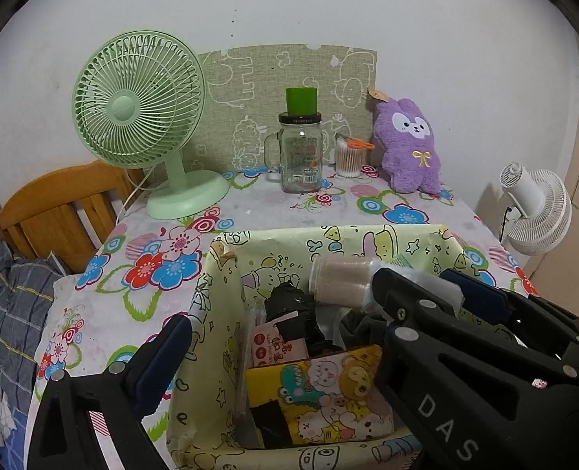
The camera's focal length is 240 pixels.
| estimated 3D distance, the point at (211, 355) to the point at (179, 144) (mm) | 307 |
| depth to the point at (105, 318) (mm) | 224 |
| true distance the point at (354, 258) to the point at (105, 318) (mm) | 296 |
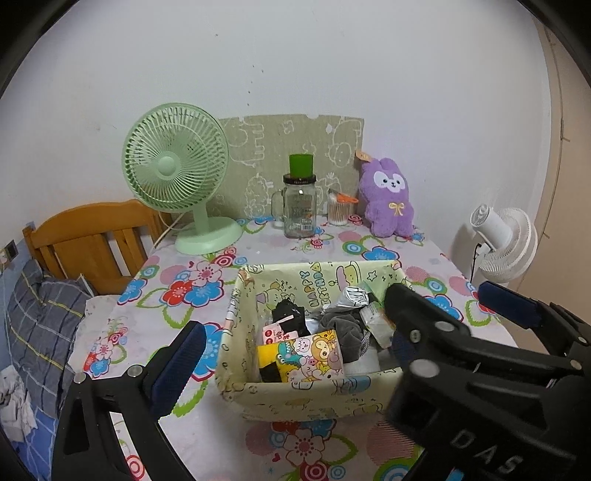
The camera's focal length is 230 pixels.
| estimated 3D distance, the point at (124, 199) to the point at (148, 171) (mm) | 354 |
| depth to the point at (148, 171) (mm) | 323 |
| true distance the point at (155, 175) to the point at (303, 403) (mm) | 407 |
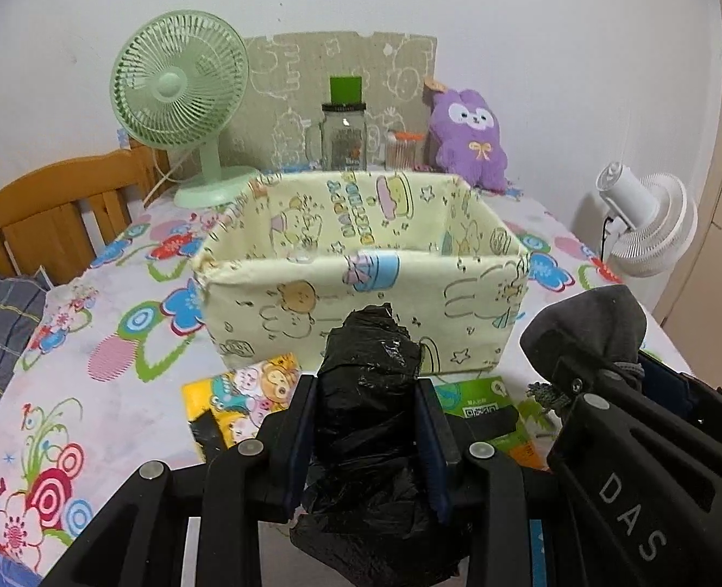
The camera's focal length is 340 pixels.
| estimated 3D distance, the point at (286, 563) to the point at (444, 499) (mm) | 129 |
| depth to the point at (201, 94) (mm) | 360 |
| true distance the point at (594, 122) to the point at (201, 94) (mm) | 855 |
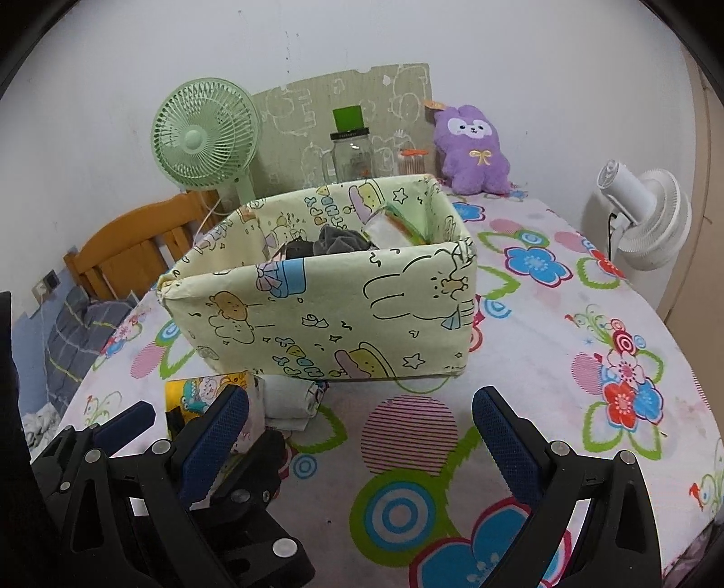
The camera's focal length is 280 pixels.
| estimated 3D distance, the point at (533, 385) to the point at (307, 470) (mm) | 157 |
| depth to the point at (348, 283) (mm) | 132 |
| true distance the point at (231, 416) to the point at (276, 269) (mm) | 72 |
